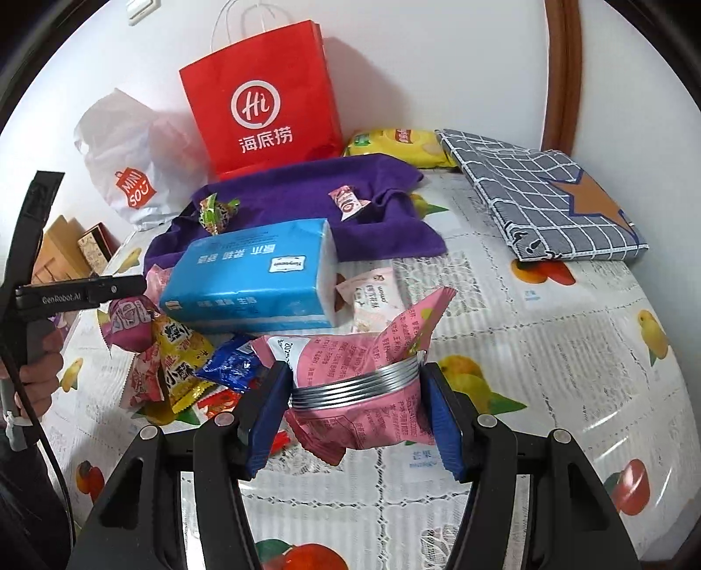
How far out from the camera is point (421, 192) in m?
0.344

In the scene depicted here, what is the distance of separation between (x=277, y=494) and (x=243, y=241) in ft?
0.660

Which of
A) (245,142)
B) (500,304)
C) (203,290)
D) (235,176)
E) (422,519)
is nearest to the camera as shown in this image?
(422,519)

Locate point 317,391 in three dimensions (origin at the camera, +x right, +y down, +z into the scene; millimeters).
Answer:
(-15, 36, 100)

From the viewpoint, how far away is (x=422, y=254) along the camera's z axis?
0.865ft

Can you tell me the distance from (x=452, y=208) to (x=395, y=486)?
0.304 metres

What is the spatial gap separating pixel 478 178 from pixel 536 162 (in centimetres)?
21.9

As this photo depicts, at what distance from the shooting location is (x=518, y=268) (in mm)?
234

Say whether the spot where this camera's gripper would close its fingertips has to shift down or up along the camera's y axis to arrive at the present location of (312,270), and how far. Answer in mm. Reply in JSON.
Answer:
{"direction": "up", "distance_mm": 56}

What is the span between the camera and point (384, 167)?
355mm

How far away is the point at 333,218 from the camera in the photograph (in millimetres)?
323

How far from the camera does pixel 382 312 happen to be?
21.0cm

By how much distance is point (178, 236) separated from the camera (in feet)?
1.102

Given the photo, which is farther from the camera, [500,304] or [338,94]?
[338,94]

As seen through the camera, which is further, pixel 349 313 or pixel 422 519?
pixel 349 313

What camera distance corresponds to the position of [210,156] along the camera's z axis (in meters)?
0.379

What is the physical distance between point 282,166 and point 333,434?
0.417 m

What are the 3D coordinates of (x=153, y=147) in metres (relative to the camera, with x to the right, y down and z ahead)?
(-0.351, -0.261, 0.314)

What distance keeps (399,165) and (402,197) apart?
0.108 m

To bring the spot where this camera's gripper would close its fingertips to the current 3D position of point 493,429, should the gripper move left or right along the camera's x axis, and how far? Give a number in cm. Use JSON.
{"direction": "right", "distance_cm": 4.1}

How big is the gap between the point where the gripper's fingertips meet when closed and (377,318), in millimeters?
83

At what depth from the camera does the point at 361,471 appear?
143mm

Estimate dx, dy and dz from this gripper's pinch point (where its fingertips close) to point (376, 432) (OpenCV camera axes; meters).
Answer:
(0.007, 0.018, -0.028)

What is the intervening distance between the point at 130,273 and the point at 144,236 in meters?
0.122

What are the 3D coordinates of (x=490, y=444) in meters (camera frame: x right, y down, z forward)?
(0.038, 0.042, 0.062)

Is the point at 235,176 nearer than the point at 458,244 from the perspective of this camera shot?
No

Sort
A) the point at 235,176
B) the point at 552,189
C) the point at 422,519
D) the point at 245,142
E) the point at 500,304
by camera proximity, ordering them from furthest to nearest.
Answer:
the point at 235,176, the point at 245,142, the point at 552,189, the point at 500,304, the point at 422,519
